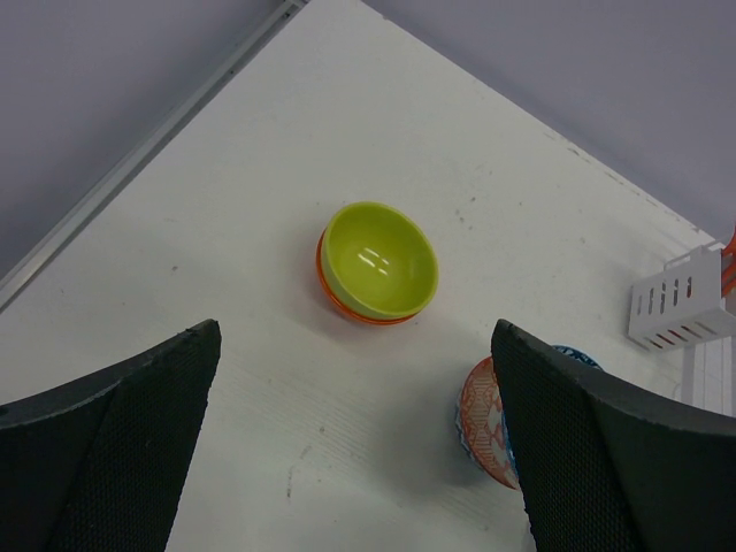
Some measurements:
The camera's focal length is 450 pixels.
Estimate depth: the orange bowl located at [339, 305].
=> 37.7 centimetres.
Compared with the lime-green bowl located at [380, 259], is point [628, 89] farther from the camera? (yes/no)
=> Yes.
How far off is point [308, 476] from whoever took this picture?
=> 36.7 centimetres.
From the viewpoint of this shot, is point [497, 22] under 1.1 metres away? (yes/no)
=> Yes.
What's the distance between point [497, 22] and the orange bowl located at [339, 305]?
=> 46.2 centimetres.
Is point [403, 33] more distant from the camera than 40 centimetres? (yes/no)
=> Yes.
